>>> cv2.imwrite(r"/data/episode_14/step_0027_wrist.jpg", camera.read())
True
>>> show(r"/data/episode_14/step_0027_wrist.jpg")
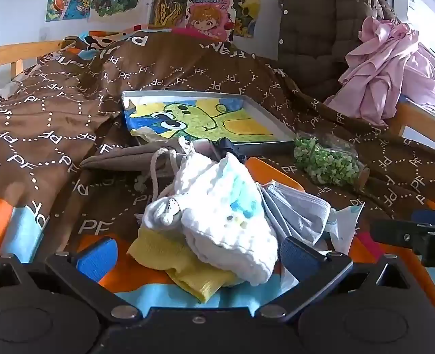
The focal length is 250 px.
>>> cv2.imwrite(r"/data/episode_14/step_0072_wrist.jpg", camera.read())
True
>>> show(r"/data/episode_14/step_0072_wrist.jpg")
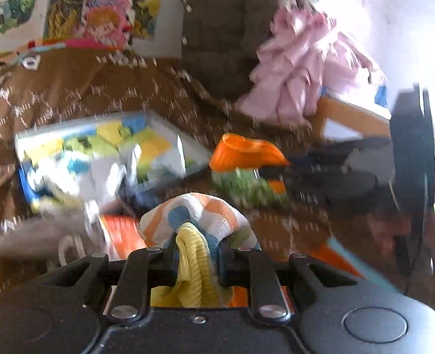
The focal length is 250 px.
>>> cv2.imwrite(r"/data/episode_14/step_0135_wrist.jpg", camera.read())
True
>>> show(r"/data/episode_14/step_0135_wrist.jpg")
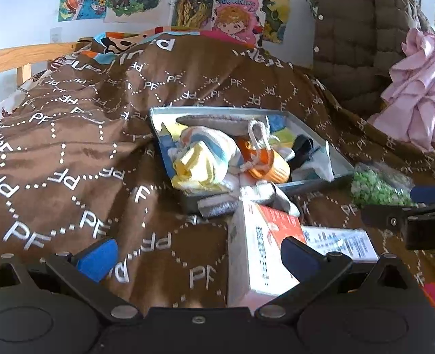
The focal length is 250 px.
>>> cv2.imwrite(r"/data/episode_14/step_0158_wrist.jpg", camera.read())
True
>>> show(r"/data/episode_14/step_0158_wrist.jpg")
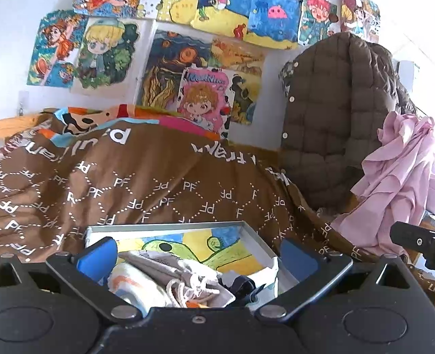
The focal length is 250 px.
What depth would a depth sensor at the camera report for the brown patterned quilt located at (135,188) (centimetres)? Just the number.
55.3

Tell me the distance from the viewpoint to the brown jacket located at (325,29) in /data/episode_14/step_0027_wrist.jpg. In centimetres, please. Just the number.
78.8

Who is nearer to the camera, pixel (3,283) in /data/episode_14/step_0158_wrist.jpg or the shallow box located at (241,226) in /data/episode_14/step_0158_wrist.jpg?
pixel (3,283) in /data/episode_14/step_0158_wrist.jpg

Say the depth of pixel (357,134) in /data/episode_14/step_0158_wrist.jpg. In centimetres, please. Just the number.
70.0

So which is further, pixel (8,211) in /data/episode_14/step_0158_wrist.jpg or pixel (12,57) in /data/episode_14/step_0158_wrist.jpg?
pixel (12,57) in /data/episode_14/step_0158_wrist.jpg

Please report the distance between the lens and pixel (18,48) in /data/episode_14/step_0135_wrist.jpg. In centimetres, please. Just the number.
41.8

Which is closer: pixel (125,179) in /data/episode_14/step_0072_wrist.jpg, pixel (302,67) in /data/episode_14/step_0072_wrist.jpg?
pixel (125,179) in /data/episode_14/step_0072_wrist.jpg

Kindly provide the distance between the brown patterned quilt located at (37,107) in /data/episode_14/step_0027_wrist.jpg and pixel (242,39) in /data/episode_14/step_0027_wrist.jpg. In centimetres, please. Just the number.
111.3

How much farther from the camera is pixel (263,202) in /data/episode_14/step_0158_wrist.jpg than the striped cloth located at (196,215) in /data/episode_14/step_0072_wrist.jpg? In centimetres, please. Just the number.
52.4

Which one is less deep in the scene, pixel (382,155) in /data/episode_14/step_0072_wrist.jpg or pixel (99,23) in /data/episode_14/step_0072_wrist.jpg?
pixel (382,155) in /data/episode_14/step_0072_wrist.jpg

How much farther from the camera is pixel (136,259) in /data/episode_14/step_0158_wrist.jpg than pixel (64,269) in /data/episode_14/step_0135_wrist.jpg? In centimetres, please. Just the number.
24.7

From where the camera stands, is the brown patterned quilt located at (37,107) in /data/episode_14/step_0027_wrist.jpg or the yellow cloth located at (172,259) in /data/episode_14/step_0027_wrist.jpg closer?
yellow cloth

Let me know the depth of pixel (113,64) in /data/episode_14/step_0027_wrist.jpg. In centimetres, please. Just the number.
60.8

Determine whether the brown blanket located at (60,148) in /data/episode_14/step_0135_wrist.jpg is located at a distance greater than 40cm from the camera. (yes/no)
no

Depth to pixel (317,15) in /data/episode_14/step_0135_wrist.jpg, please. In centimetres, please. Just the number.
80.5

